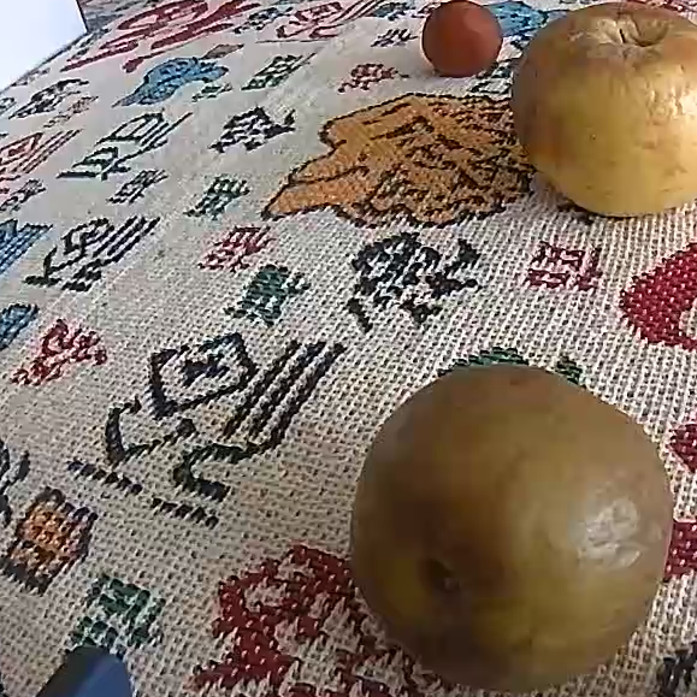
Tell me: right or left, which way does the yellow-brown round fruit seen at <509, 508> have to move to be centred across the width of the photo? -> left
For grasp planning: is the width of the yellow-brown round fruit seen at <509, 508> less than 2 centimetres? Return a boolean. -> False
